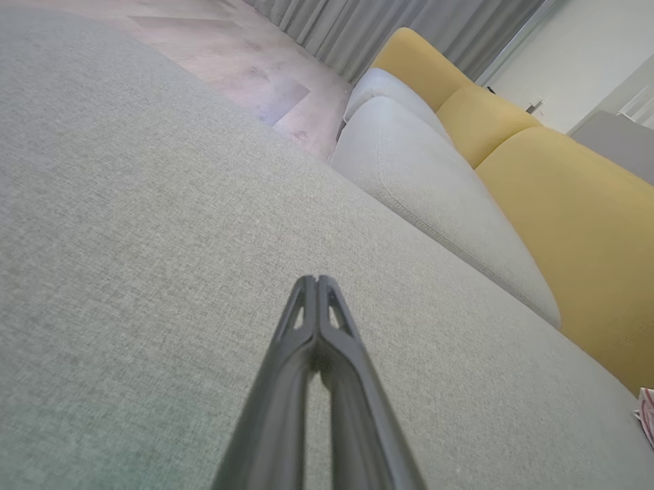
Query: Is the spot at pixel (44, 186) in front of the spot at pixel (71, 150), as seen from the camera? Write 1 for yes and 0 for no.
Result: 1
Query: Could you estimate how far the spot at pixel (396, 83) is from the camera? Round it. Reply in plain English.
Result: The photo places the spot at pixel (396, 83) at a depth of 211 cm.
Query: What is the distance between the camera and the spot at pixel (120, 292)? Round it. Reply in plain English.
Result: The range from the camera to the spot at pixel (120, 292) is 14 cm.
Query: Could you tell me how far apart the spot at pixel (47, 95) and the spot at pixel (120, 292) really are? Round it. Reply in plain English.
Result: Measured in 3D, the distance from the spot at pixel (47, 95) to the spot at pixel (120, 292) is 15 cm.
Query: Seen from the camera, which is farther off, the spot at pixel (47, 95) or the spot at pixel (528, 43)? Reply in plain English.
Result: Comparing the spot at pixel (528, 43) and the spot at pixel (47, 95), the more distant object is the spot at pixel (528, 43).
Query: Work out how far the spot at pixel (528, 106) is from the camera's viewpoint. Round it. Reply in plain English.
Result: From where the picture was taken, the spot at pixel (528, 106) is about 216 cm away.
